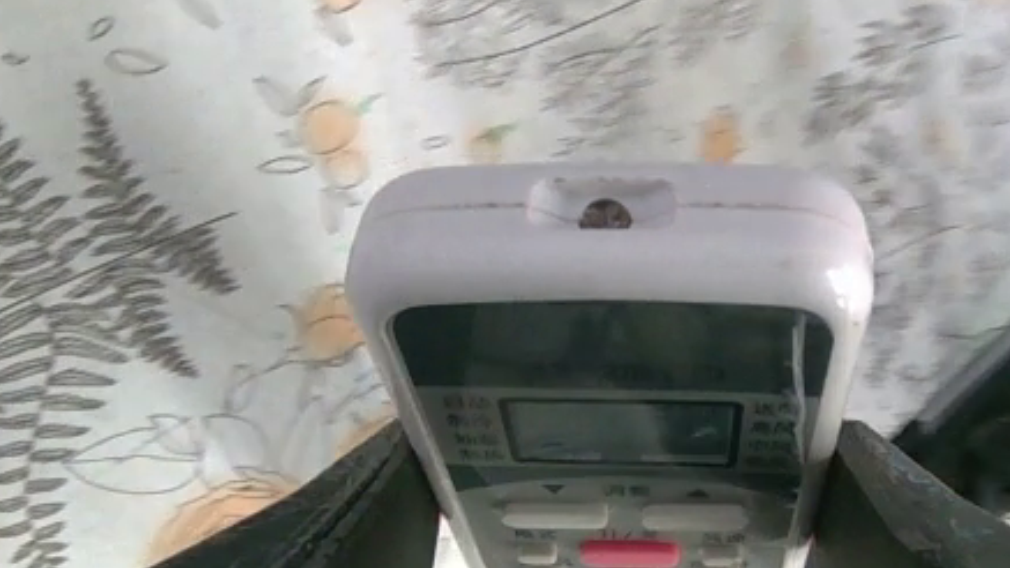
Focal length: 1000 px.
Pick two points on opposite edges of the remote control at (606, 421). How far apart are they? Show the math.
Physical size ≈ 4.9 cm
Opposite edges: (403, 421), (840, 421)
Apparent size = 840 − 403 = 437 px
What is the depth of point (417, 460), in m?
0.119
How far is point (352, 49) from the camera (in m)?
0.220
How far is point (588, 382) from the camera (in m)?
0.106
